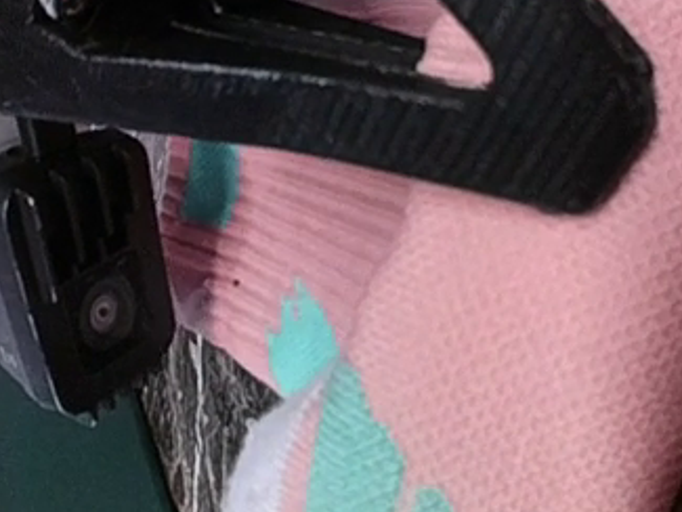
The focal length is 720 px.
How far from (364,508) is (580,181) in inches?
1.79

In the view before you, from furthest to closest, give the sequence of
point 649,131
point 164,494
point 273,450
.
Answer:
point 164,494, point 273,450, point 649,131

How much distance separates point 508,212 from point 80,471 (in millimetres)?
255

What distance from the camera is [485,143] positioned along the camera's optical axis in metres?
0.067

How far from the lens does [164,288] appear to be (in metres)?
0.145

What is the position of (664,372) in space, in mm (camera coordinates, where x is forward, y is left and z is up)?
(68, -33, -12)

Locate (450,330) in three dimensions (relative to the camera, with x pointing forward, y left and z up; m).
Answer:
(0.077, -0.012, -0.008)

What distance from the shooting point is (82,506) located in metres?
0.260

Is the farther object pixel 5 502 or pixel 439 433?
pixel 5 502

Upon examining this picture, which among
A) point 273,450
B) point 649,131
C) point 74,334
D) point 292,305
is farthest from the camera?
point 292,305

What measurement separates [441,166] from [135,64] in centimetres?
3.5

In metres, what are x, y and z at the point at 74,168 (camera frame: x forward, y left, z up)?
(0.119, 0.046, 0.014)

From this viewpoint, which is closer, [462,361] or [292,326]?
[462,361]

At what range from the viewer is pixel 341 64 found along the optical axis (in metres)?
0.075

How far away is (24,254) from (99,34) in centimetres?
5.3

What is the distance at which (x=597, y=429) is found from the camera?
0.071m

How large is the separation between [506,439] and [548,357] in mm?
10

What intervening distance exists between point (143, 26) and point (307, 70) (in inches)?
0.99

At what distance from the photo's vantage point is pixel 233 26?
0.286ft

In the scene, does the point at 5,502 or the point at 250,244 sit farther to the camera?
the point at 5,502

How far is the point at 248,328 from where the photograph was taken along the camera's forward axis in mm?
160

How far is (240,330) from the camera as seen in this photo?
162 millimetres

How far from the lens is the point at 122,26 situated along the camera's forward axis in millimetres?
81
